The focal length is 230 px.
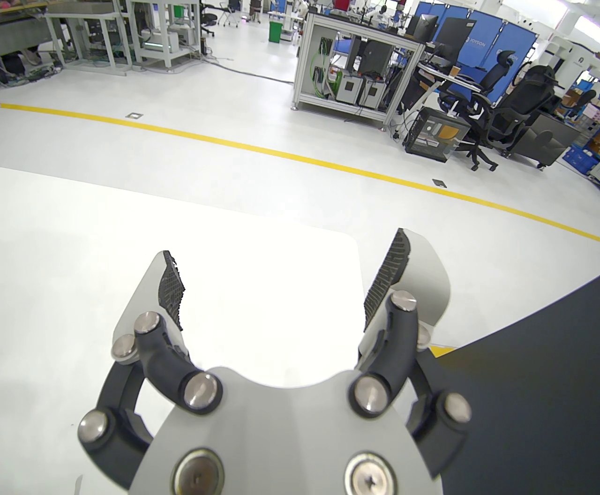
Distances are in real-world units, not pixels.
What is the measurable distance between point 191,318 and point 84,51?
4.756 m

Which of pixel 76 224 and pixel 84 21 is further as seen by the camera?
pixel 84 21

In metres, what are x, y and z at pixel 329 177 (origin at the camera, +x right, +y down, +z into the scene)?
(0.322, -0.495, 1.789)

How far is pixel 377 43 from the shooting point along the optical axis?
2529 mm

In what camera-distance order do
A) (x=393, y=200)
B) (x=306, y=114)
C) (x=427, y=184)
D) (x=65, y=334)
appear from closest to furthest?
(x=65, y=334) < (x=393, y=200) < (x=427, y=184) < (x=306, y=114)

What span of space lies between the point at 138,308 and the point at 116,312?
273 mm

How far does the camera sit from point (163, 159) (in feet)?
5.438

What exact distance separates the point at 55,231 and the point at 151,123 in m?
2.088

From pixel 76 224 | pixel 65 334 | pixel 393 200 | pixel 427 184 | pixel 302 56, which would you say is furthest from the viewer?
pixel 302 56

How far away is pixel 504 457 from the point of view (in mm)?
477

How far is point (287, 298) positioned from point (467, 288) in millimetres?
1441

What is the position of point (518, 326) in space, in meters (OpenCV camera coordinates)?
(0.657, 0.247, 0.582)

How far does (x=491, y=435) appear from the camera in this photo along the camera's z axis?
53.0 cm

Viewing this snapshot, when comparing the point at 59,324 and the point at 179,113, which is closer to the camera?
the point at 59,324

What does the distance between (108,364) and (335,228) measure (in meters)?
1.300

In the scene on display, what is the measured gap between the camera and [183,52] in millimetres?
3048

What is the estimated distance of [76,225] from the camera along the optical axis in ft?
1.218

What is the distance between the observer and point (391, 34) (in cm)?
204.3

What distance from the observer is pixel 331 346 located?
30.2 centimetres

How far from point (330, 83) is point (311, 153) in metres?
1.161

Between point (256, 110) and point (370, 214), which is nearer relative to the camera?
point (370, 214)

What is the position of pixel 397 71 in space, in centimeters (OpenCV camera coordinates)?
(146.9, -225.7, 286.0)

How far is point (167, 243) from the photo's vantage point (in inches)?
14.74
